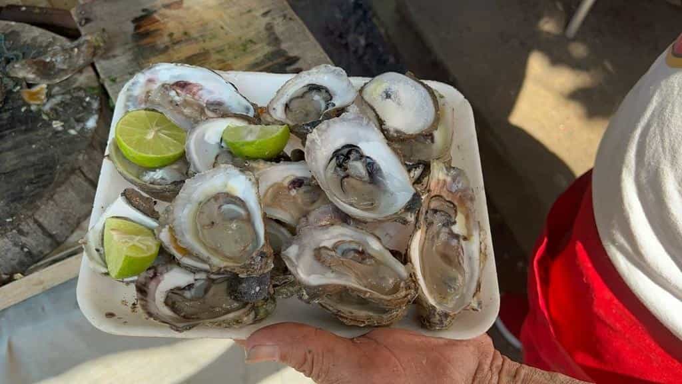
What's the white foam tray's width (cm)? Just the number.
15.2

Need to know how long the white foam tray is before moving on. Answer in cm. Just the number.
25.0

Give me the range from the camera to the white foam tray. Answer in cm. Just the number.
49.9

